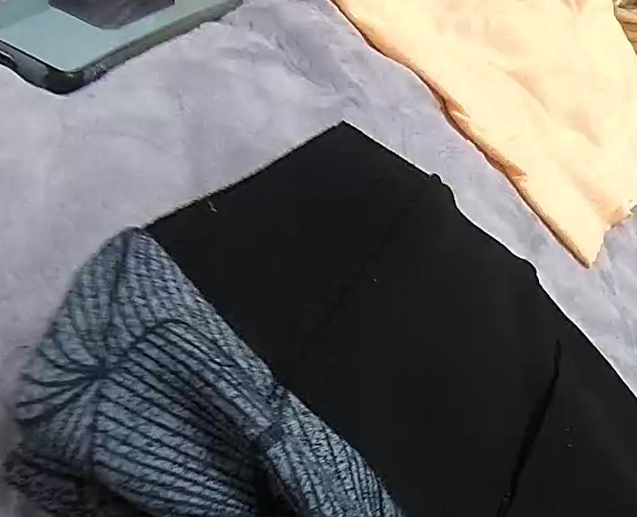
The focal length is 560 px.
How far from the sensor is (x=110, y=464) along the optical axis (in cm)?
8.9

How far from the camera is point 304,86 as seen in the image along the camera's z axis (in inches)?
10.17

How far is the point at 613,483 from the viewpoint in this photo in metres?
0.164

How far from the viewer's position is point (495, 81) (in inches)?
14.85

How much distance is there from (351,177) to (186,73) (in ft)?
0.307

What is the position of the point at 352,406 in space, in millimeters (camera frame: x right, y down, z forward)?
(8, 36, 135)

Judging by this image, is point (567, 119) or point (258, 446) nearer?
point (258, 446)

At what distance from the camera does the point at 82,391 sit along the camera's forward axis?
93mm

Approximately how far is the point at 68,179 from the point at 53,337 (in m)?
0.079

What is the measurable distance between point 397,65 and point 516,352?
209 millimetres

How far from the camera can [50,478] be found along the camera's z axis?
10.0 cm

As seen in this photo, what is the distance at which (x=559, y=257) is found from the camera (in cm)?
30.0

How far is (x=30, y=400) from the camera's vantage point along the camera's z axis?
9.3 cm

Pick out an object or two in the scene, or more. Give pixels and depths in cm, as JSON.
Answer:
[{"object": "blue-grey patterned pants", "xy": [204, 419], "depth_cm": 9.6}, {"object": "flat black garment", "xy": [477, 375], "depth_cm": 16.1}, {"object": "phone", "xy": [96, 22], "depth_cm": 22.6}, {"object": "peach garment", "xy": [477, 22], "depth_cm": 40.3}]

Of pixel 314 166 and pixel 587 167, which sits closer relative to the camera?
pixel 314 166

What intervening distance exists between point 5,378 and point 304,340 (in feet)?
0.246

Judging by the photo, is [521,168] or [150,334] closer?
[150,334]

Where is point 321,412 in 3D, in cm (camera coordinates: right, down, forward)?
(0.0, 3.6, 12.9)
